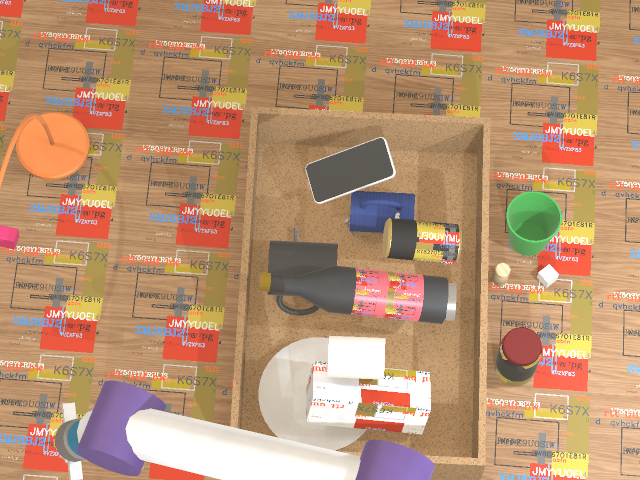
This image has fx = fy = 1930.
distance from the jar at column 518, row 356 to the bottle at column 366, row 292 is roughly 0.26 m
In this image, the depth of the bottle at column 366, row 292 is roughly 3.07 m.
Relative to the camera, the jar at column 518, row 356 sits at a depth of 3.07 m.
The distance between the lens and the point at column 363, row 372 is 3.02 m.
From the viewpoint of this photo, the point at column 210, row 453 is 2.58 m away.
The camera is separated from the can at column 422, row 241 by 3.14 m.
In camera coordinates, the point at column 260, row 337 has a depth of 3.19 m.
